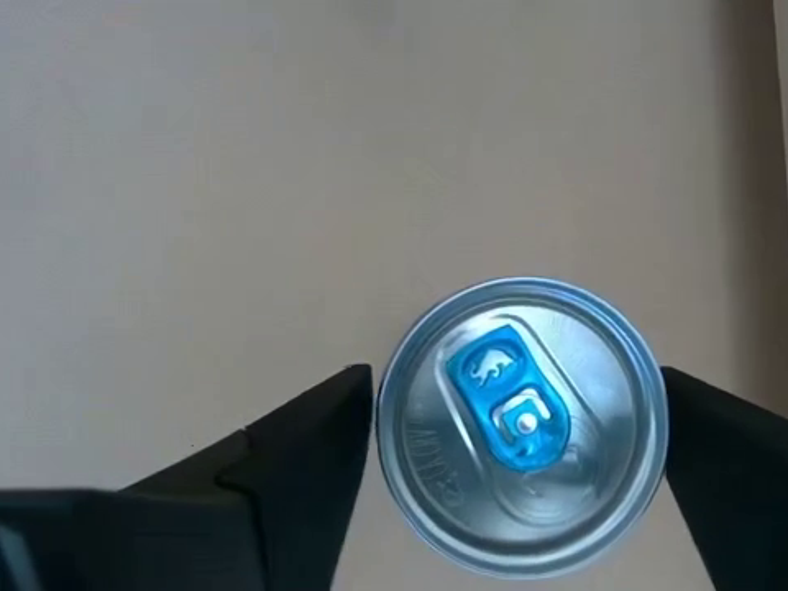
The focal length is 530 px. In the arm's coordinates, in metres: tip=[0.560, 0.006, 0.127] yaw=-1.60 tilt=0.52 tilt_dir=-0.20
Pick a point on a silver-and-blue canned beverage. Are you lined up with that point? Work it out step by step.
Silver-and-blue canned beverage: at (524, 404)
Spot straight below the gripper: (515, 388)
Gap right in the picture ≈ -0.002 m
Gap up in the picture ≈ -0.002 m
Picture right, in the arm's axes = (cos(yaw), sin(yaw)) = (cos(-1.60), sin(-1.60)) = (-0.029, -1.000)
Picture up, in the arm's axes = (-sin(yaw), cos(yaw)) = (1.000, -0.029)
Move = gap right * picture right + gap up * picture up = -0.002 * (-0.029, -1.000) + (-0.002) * (1.000, -0.029) = (-0.002, 0.002) m
Target = tip + move = (0.560, 0.006) + (-0.002, 0.002) = (0.558, 0.008) m
Length of the move = sqrt((-0.002)^2 + 0.002^2) = 0.003 m
Lined up (within 0.02 m)? 0.003 < 0.02, so yes
